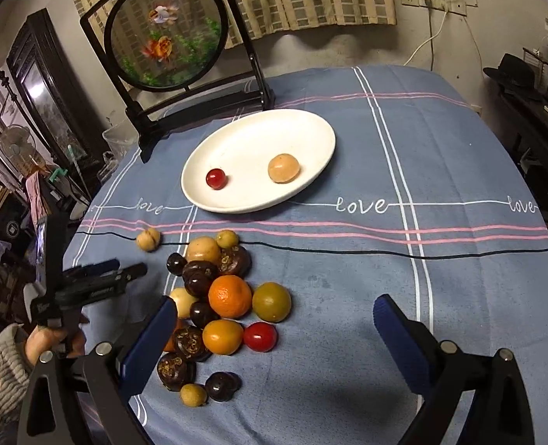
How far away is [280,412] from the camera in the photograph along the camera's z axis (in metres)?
0.169

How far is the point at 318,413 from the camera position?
16.1 centimetres

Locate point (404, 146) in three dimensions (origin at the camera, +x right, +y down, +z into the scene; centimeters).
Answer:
(19.9, -11.9, 31.4)

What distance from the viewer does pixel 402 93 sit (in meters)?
0.393

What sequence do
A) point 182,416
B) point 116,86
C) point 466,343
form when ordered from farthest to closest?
point 116,86, point 182,416, point 466,343

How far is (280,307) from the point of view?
8.51 inches

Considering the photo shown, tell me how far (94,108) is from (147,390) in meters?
1.794

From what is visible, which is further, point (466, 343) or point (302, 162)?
point (302, 162)

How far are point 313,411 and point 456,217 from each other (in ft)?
0.862

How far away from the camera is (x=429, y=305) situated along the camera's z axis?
185mm

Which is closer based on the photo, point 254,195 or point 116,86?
point 254,195

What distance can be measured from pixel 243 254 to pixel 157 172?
0.339m

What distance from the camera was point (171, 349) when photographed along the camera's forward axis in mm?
217

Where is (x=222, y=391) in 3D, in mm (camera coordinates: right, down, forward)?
(-49, 160, 182)

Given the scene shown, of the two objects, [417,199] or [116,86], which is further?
[116,86]

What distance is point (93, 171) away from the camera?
134.0cm

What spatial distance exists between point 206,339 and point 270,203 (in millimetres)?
173

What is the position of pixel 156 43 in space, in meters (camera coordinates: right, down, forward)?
(-0.258, -0.394, 0.366)

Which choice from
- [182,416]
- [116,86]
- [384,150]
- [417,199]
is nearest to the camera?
[182,416]

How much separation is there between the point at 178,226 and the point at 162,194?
0.371 feet

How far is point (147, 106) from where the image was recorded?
1201 mm

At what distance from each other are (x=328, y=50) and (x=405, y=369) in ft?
3.868

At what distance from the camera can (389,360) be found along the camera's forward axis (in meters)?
0.172
